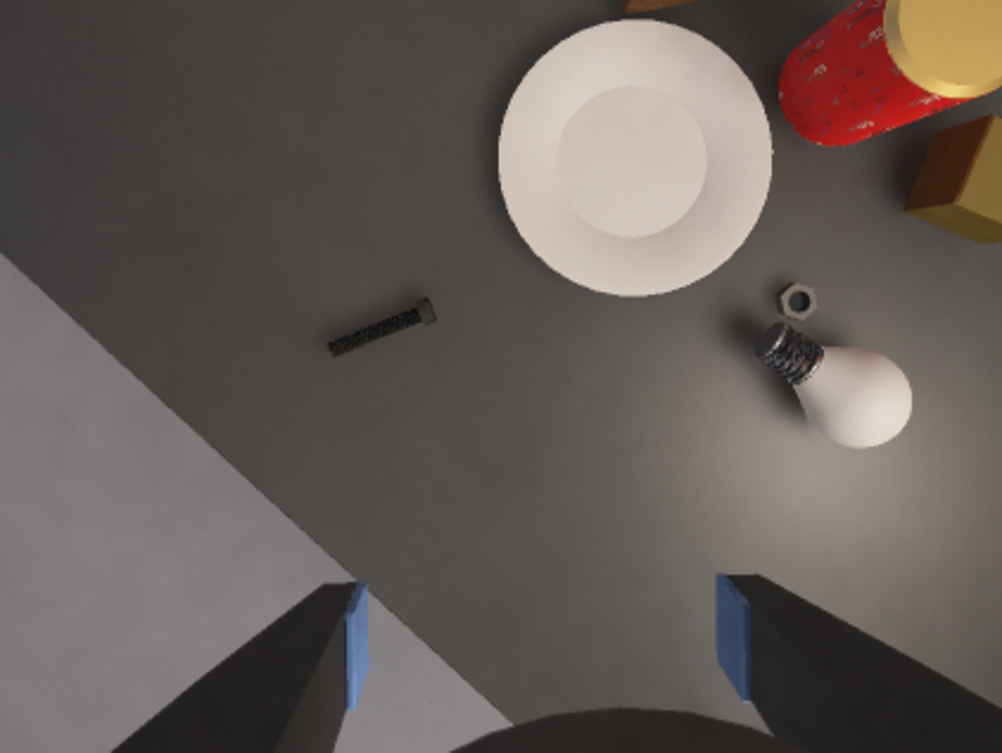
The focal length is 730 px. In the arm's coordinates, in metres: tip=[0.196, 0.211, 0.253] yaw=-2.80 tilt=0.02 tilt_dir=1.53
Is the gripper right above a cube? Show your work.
Cube: at (991, 181)
Where the gripper would land: (506, 389)
Error right in the picture ≈ 0.251 m
Error up in the picture ≈ 0.112 m
Picture right, in the arm's axes = (cos(yaw), sin(yaw)) = (cos(-2.80), sin(-2.80)) = (-0.942, -0.335)
Picture up, in the arm's axes = (-sin(yaw), cos(yaw)) = (0.335, -0.942)
Move = error right × picture right + error up × picture up = 0.251 × (-0.942, -0.335) + 0.112 × (0.335, -0.942) = (-0.199, -0.190) m
Target = tip + move = (0.196, 0.211) + (-0.199, -0.190) = (-0.003, 0.021) m
Distance to move = √((-0.199)² + (-0.190)²) = 0.275 m
Lined up (within 0.02 m)? 0.275 ≥ 0.02, so no
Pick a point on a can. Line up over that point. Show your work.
Can: at (912, 46)
Where the gripper would land: (506, 389)
Error right in the picture ≈ 0.168 m
Error up in the picture ≈ 0.160 m
Picture right, in the arm's axes = (cos(yaw), sin(yaw)) = (cos(-2.80), sin(-2.80)) = (-0.942, -0.335)
Picture up, in the arm's axes = (-sin(yaw), cos(yaw)) = (0.335, -0.942)
Move = error right × picture right + error up × picture up = 0.168 × (-0.942, -0.335) + 0.160 × (0.335, -0.942) = (-0.105, -0.207) m
Target = tip + move = (0.196, 0.211) + (-0.105, -0.207) = (0.091, 0.004) m
Distance to move = √((-0.105)² + (-0.207)²) = 0.232 m
Lined up to begin with (within 0.02 m)? 0.232 ≥ 0.02, so no
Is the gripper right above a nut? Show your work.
Nut: at (806, 300)
Where the gripper would land: (506, 389)
Error right in the picture ≈ 0.175 m
Error up in the picture ≈ 0.050 m
Picture right, in the arm's axes = (cos(yaw), sin(yaw)) = (cos(-2.80), sin(-2.80)) = (-0.942, -0.335)
Picture up, in the arm's axes = (-sin(yaw), cos(yaw)) = (0.335, -0.942)
Move = error right × picture right + error up × picture up = 0.175 × (-0.942, -0.335) + 0.050 × (0.335, -0.942) = (-0.148, -0.106) m
Target = tip + move = (0.196, 0.211) + (-0.148, -0.106) = (0.048, 0.105) m
Distance to move = √((-0.148)² + (-0.106)²) = 0.182 m
Lined up (within 0.02 m)? 0.182 ≥ 0.02, so no
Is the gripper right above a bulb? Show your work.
Bulb: at (839, 386)
Where the gripper would land: (506, 389)
Error right in the picture ≈ 0.174 m
Error up in the picture ≈ 0.007 m
Picture right, in the arm's axes = (cos(yaw), sin(yaw)) = (cos(-2.80), sin(-2.80)) = (-0.942, -0.335)
Picture up, in the arm's axes = (-sin(yaw), cos(yaw)) = (0.335, -0.942)
Move = error right × picture right + error up × picture up = 0.174 × (-0.942, -0.335) + 0.007 × (0.335, -0.942) = (-0.162, -0.065) m
Target = tip + move = (0.196, 0.211) + (-0.162, -0.065) = (0.034, 0.146) m
Distance to move = √((-0.162)² + (-0.065)²) = 0.175 m
Lined up (within 0.02 m)? 0.175 ≥ 0.02, so no
